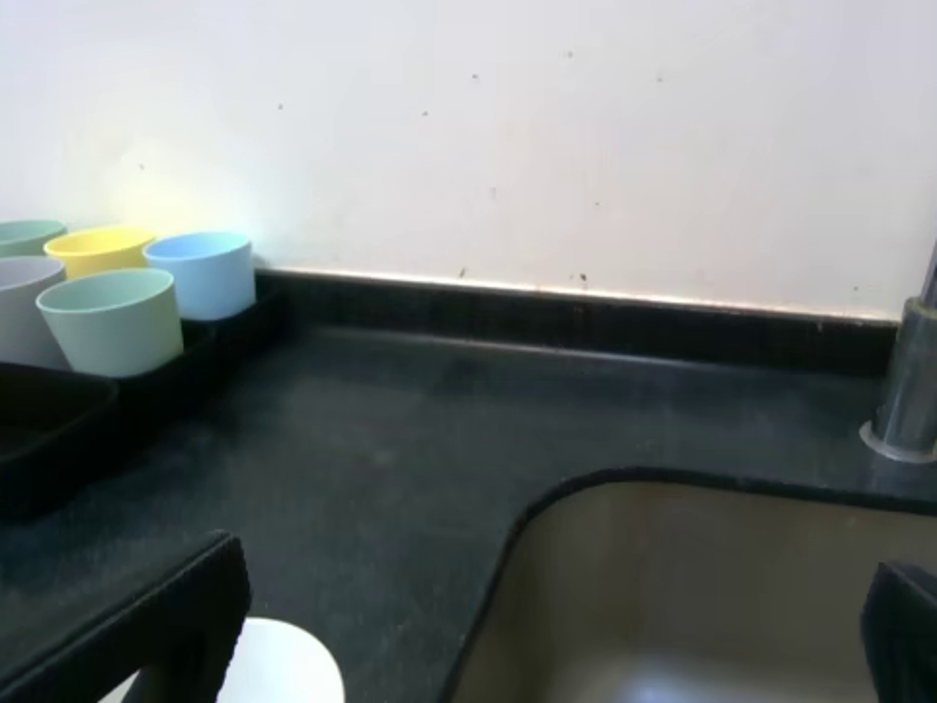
> What's the horizontal offset of the green cup at [110, 311] from the tool tip in this view? Use cm.
27.8 centimetres to the left
> fingertips to the green cup at [110, 311], forward component along the approach axis only? Use cm.
28.0 centimetres
